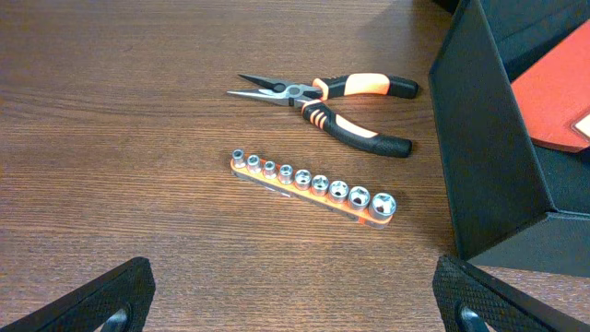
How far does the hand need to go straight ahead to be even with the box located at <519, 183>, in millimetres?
52

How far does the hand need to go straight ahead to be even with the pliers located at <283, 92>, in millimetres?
193

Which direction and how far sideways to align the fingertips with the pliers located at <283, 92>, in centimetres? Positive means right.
-1.0

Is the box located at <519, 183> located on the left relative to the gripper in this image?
no

